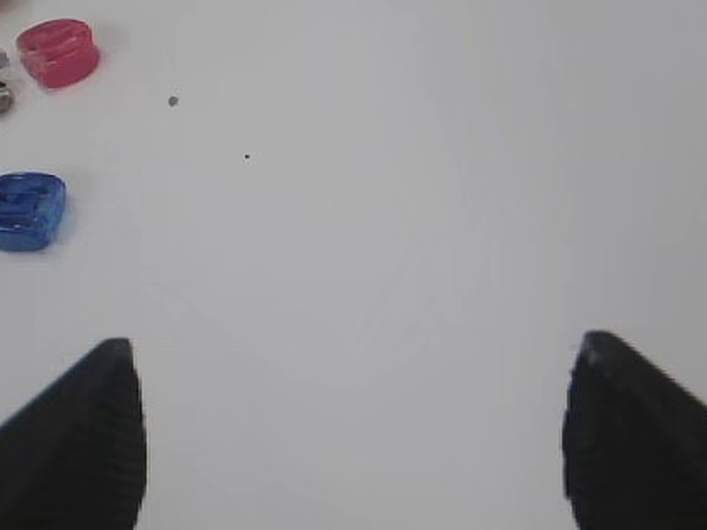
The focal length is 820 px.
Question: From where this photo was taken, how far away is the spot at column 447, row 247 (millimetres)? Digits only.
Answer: 392

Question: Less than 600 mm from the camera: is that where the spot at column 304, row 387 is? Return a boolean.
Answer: true

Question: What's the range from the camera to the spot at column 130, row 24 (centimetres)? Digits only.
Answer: 47.5

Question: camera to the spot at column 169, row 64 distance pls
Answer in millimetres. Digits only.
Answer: 458

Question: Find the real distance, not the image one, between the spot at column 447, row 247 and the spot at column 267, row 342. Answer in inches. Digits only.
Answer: 3.8

